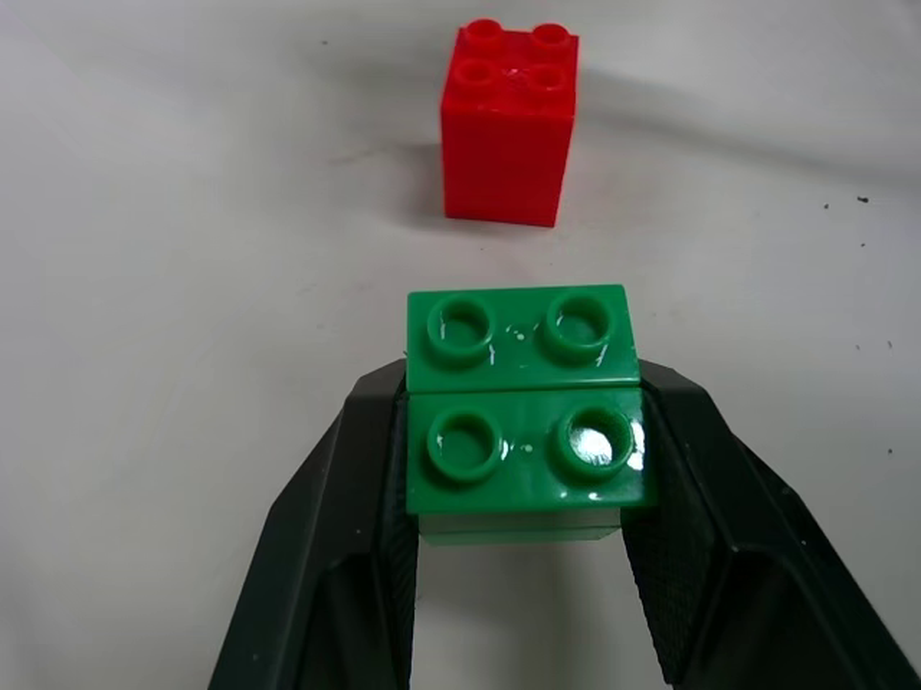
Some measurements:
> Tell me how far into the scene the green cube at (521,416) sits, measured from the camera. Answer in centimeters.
around 7.6 cm
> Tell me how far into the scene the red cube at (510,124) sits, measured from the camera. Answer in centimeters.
around 12.0 cm
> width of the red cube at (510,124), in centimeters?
around 2.8 cm
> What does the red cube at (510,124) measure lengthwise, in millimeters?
around 44 mm
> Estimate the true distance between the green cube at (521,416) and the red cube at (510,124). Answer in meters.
around 0.072 m
